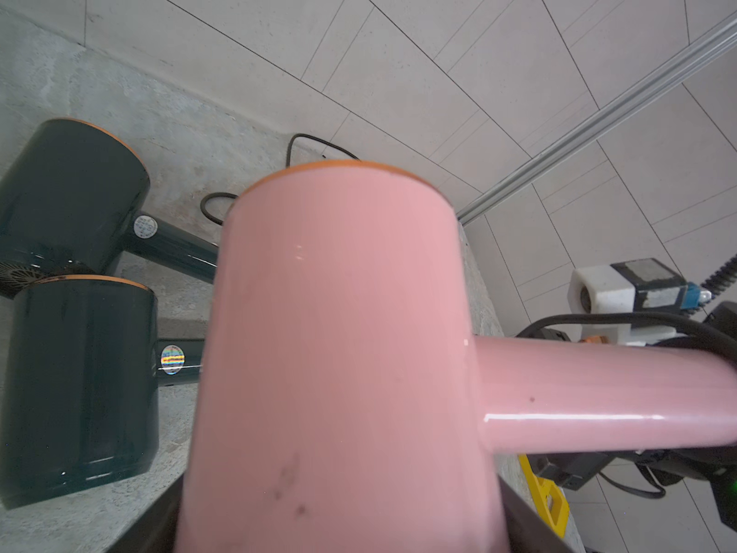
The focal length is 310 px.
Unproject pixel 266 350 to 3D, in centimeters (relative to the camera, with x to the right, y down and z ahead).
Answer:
(-2.1, 1.5, 6.2)

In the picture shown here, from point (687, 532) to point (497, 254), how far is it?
58.8 cm

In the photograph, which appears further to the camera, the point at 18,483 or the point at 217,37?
the point at 217,37

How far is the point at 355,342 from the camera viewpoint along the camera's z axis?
63 millimetres

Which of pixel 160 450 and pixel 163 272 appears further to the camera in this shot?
pixel 163 272

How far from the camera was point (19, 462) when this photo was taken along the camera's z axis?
0.138 metres

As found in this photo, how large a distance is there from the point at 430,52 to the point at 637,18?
0.329 meters

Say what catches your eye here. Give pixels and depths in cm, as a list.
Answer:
- hair dryer (332,358): 6.1 cm

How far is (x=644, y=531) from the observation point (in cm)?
60.5

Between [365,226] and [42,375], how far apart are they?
20.2 centimetres

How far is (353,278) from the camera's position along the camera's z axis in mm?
67

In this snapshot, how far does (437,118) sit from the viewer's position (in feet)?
1.896

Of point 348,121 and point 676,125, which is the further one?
point 676,125

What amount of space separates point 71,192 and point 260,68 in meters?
0.315

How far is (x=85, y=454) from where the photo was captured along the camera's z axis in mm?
148

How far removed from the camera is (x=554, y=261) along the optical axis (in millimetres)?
742

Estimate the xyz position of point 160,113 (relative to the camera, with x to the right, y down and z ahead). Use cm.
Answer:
(-23.2, -16.8, 33.4)

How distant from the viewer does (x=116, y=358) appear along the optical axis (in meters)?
0.169
